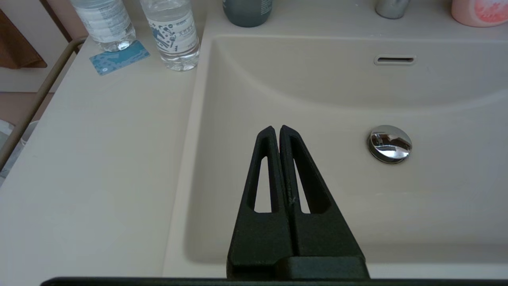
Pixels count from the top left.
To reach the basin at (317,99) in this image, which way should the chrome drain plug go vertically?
up

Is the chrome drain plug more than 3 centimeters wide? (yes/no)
yes

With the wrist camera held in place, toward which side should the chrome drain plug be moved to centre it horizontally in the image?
left

